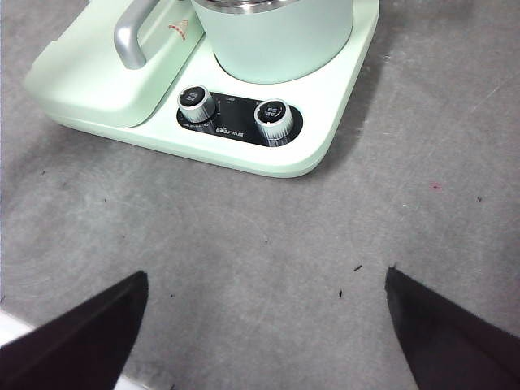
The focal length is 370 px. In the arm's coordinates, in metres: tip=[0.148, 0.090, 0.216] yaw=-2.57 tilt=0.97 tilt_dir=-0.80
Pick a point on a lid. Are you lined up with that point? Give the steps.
Lid: pixel (85, 79)
Spot straight below the gripper: (337, 367)
Error right in the picture ≈ -0.224 m
Error up in the picture ≈ 0.270 m
Picture right, in the arm's axes = (cos(yaw), sin(yaw)) = (cos(-2.57), sin(-2.57)) = (-0.841, -0.541)
Picture up, in the arm's axes = (-sin(yaw), cos(yaw)) = (0.541, -0.841)
Move = error right × picture right + error up × picture up = -0.224 × (-0.841, -0.541) + 0.270 × (0.541, -0.841) = (0.334, -0.106) m
New position = tip + move = (0.148, 0.090) + (0.334, -0.106) = (0.482, -0.016) m
Length of the move = √(0.334² + (-0.106)²) = 0.350 m
Lined up (within 0.02 m)? 0.350 ≥ 0.02, so no
